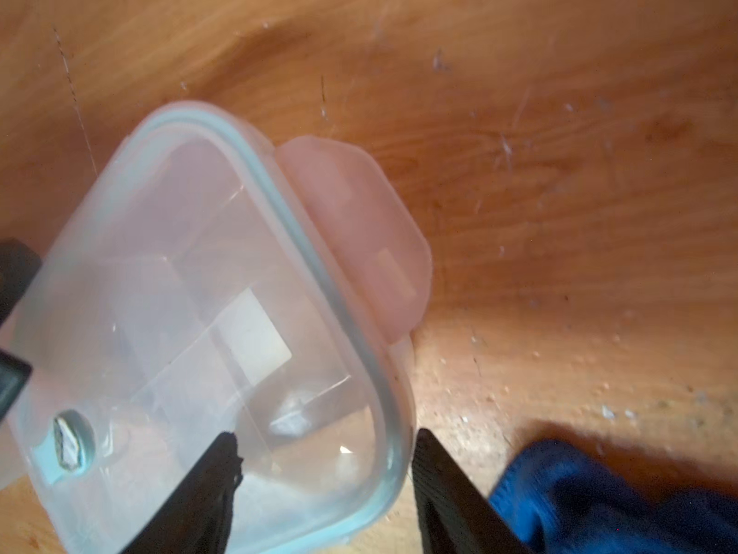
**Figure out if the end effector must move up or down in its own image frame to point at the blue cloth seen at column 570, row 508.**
Shift down.

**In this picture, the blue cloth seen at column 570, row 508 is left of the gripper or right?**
That's right.

